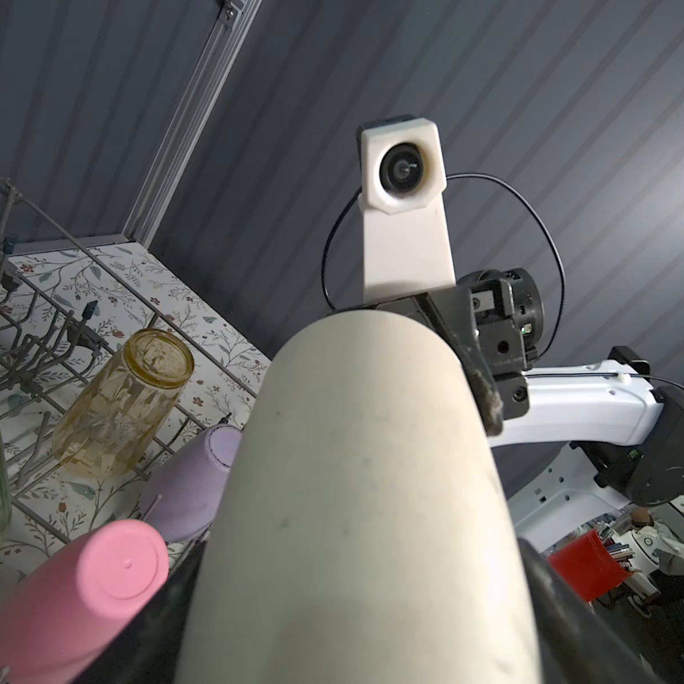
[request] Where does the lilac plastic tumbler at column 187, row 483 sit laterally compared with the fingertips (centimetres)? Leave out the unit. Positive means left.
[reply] +15.8
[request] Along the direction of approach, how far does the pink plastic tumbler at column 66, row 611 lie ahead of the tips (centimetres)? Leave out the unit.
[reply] 7.5
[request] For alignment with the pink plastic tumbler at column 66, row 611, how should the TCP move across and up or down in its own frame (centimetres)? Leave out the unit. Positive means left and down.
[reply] +17.8, +15.2
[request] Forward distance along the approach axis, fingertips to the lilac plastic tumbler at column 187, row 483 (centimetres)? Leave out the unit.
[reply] 19.6
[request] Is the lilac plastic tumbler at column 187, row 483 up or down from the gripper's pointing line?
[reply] down
